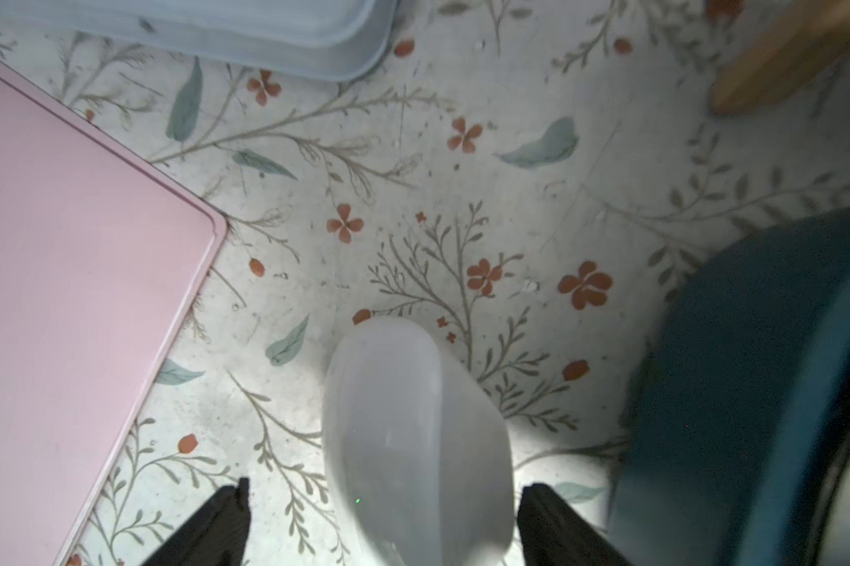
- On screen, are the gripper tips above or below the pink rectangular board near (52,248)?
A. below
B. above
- A
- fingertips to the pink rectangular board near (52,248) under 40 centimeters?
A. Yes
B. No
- A
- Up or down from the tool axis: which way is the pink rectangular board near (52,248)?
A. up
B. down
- A
